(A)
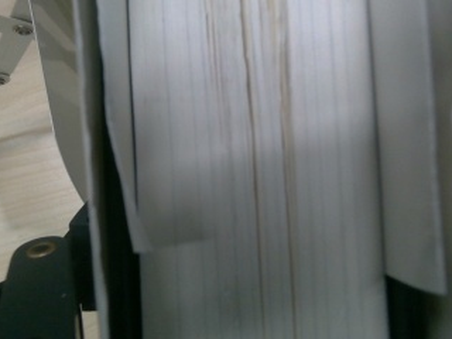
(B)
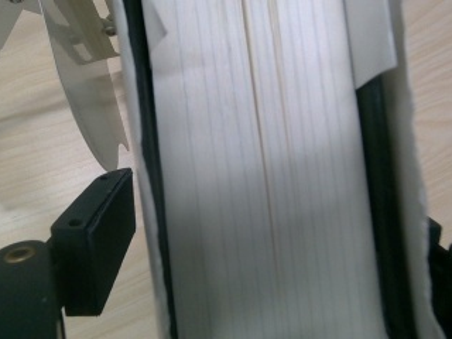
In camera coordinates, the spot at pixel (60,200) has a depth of 9.1 in.
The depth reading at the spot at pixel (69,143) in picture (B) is 9.4 in.
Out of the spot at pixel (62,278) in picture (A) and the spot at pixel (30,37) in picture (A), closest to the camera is the spot at pixel (62,278) in picture (A).
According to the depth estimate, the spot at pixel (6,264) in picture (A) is 8.7 in from the camera.
